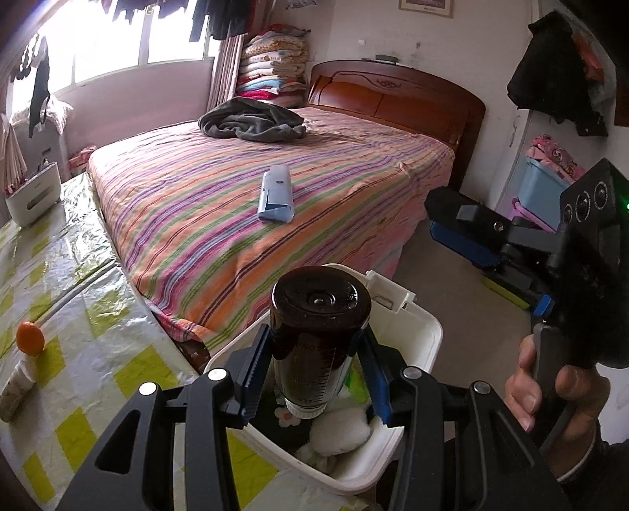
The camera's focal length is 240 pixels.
Between the bed at x=354, y=165 and the spot at x=271, y=418, the one more in the foreground is the spot at x=271, y=418.
The estimated depth of the blue carton at x=277, y=194 from the camera is 35.1 centimetres.
Between the spot at x=171, y=200 and the spot at x=346, y=431, the one that comes first in depth is the spot at x=346, y=431.
Weighing the dark bottle at x=320, y=334 against the spot at x=240, y=99 for camera distance, the nearer is the dark bottle at x=320, y=334.
Between the white bin at x=426, y=337 and the spot at x=400, y=150, the greater distance from the camera belongs to the spot at x=400, y=150.
